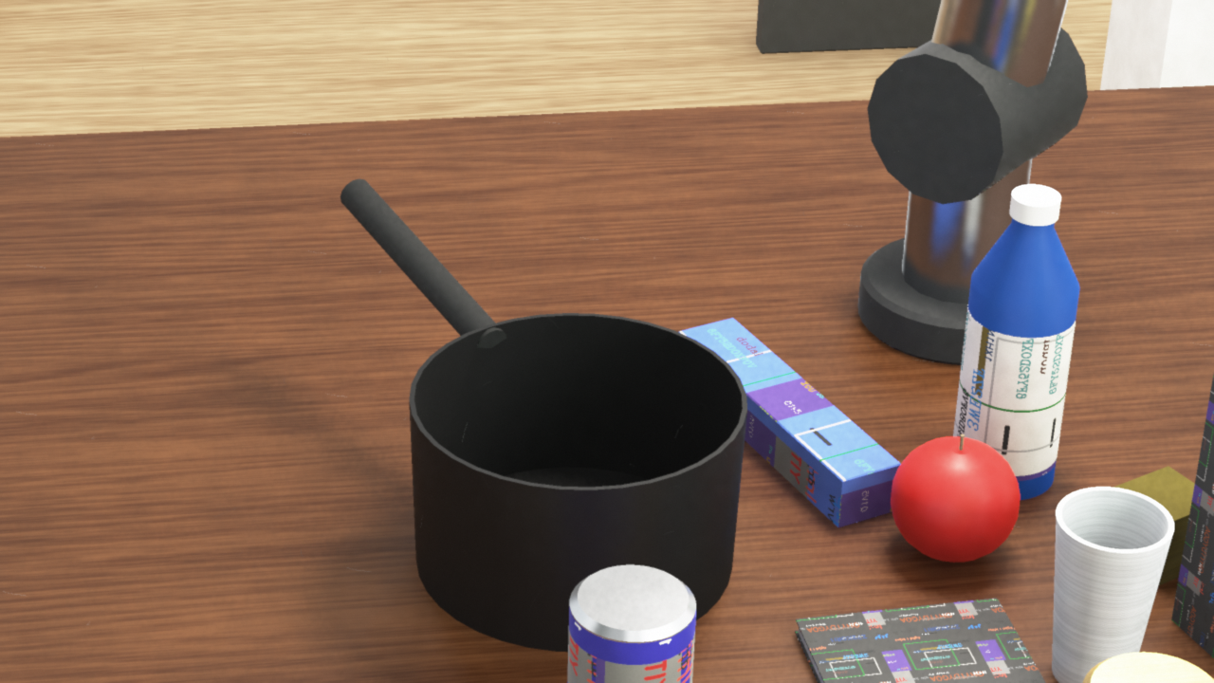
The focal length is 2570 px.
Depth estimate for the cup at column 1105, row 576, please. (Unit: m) About 1.42 metres
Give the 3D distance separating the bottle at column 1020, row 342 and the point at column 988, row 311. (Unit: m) About 0.03 metres
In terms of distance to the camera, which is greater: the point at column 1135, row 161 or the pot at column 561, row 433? The point at column 1135, row 161
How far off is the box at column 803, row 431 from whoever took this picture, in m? About 1.64 metres
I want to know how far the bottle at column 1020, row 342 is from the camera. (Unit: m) About 1.58 metres
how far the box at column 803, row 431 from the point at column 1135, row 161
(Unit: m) About 0.57 metres
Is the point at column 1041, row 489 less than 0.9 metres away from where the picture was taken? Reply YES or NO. NO
